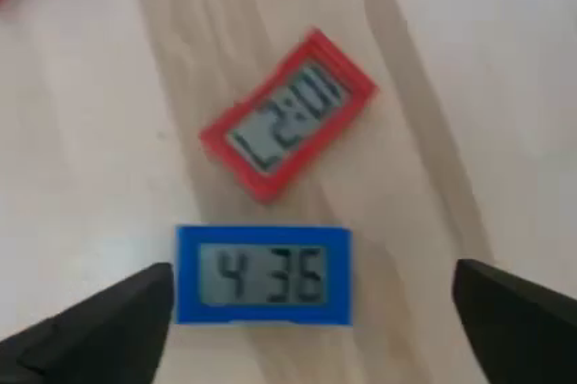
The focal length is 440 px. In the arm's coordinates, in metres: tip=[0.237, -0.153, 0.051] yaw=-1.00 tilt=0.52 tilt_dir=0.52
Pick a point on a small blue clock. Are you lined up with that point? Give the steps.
Small blue clock: pixel (259, 273)
Going straight down, the gripper lands at: (305, 281)
Error right in the picture ≈ -0.017 m
Error up in the picture ≈ 0.004 m
Picture right, in the arm's axes = (cos(yaw), sin(yaw)) = (cos(-1.00), sin(-1.00)) = (0.540, -0.841)
Picture up, in the arm's axes = (-sin(yaw), cos(yaw)) = (0.841, 0.540)
Move = error right · picture right + error up · picture up = -0.017 · (0.540, -0.841) + 0.004 · (0.841, 0.540) = (-0.006, 0.016) m
Goal = tip + move = (0.237, -0.153) + (-0.006, 0.016) = (0.231, -0.137) m
Distance to move = √((-0.006)² + 0.016²) = 0.017 m
Lined up (within 0.02 m)? 0.017 < 0.02, so yes
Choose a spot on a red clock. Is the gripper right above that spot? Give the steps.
Red clock: pixel (269, 136)
Going straight down, the gripper lands at: (305, 281)
Error right in the picture ≈ -0.013 m
Error up in the picture ≈ 0.054 m
Picture right, in the arm's axes = (cos(yaw), sin(yaw)) = (cos(-1.00), sin(-1.00)) = (0.540, -0.841)
Picture up, in the arm's axes = (-sin(yaw), cos(yaw)) = (0.841, 0.540)
Move = error right · picture right + error up · picture up = -0.013 · (0.540, -0.841) + 0.054 · (0.841, 0.540) = (0.038, 0.040) m
Goal = tip + move = (0.237, -0.153) + (0.038, 0.040) = (0.275, -0.113) m
Distance to move = √(0.038² + 0.040²) = 0.055 m
Lined up (within 0.02 m)? 0.055 ≥ 0.02, so no
